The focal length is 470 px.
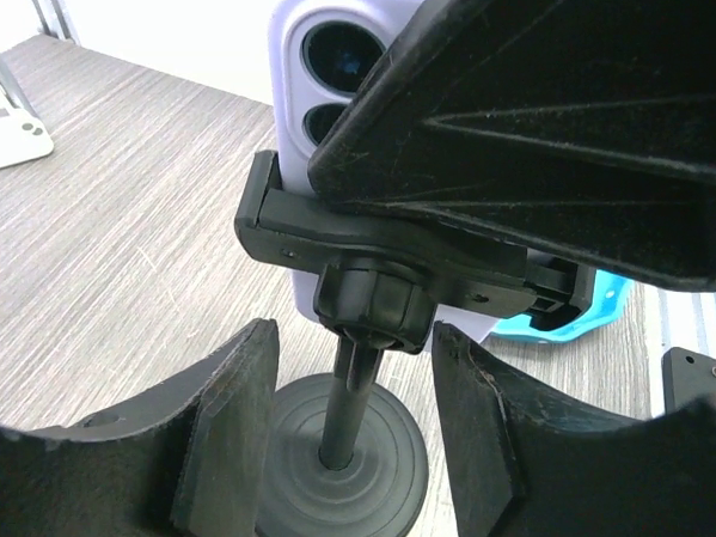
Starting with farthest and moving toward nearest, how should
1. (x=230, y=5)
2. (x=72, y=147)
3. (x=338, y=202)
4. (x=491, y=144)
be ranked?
(x=230, y=5), (x=72, y=147), (x=338, y=202), (x=491, y=144)

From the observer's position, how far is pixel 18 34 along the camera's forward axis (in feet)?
1.86

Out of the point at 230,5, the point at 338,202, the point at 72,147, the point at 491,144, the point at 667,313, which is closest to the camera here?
the point at 491,144

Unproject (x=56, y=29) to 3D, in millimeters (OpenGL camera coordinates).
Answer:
(-374, 297, -588)

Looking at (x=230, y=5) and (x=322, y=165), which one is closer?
(x=322, y=165)

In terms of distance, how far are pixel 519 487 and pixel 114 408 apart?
6.9cm

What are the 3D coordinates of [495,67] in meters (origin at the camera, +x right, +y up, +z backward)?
(0.020, 0.029, -0.068)

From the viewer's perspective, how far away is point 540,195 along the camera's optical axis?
0.09 m

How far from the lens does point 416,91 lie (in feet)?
0.25

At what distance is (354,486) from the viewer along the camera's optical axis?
0.842 feet

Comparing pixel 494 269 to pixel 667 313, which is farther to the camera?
pixel 667 313

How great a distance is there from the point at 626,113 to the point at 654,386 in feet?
1.11

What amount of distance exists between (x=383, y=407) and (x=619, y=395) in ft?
0.57

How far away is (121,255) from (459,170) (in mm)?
339

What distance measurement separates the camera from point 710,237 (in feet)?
0.23

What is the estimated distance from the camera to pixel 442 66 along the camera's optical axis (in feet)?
0.23

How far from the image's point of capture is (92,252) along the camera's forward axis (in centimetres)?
36.0

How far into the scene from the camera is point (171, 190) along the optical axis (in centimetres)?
41.1

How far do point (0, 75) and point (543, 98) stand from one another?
454 millimetres

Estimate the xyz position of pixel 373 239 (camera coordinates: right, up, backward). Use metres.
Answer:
(0.004, 0.006, -0.106)

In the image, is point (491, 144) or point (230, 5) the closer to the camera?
point (491, 144)

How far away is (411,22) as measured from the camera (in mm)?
73

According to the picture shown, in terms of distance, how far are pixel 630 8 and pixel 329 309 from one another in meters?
0.08
